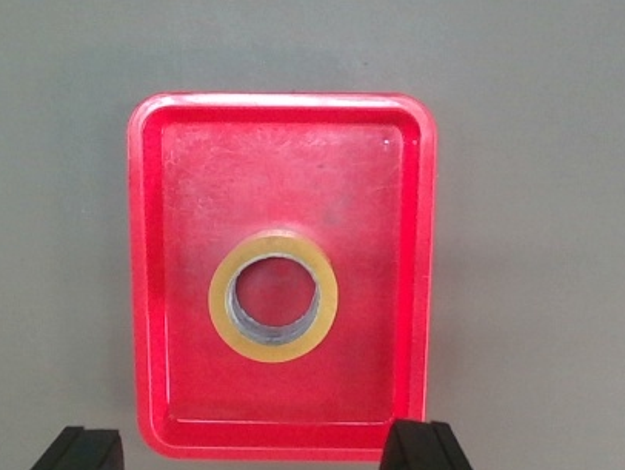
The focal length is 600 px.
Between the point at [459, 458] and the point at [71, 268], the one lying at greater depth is the point at [71, 268].
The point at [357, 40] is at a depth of five hundred thirty-two millimetres.
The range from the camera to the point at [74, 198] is five hundred forty-eight millimetres.
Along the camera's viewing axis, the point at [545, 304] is five hundred sixty-five millimetres out.
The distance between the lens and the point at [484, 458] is five hundred eighty-five millimetres.
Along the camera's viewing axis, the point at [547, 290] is five hundred sixty-three millimetres out.
